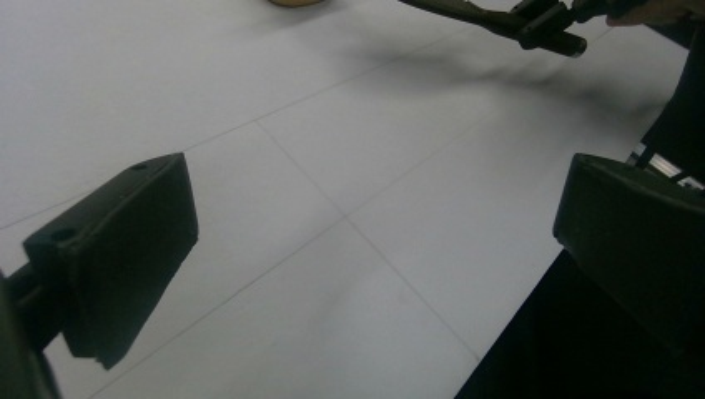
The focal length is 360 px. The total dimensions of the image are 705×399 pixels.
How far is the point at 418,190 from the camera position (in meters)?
0.244

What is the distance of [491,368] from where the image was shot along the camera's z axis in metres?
0.190

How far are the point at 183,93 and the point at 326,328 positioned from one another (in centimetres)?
18.0

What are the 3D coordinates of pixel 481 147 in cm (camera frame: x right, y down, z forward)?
(10.1, -4.1, 28.4)

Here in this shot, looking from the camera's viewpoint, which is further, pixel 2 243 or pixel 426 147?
pixel 426 147

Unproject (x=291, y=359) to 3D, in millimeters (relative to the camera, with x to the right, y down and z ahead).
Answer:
(-29, 75, 169)

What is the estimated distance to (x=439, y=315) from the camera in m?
0.199

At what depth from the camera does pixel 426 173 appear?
0.254 m

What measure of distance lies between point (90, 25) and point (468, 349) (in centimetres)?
32.9

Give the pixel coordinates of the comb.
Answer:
(449, 9)

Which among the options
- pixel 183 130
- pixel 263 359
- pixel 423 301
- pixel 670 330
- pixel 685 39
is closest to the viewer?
pixel 670 330

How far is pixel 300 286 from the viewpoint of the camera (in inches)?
7.46

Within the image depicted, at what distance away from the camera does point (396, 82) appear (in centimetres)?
30.3

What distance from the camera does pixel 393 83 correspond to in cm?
30.1

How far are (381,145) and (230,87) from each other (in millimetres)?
115

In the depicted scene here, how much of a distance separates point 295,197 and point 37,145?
0.144 metres

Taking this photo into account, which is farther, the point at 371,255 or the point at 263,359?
the point at 371,255

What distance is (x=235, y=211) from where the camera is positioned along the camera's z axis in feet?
0.670
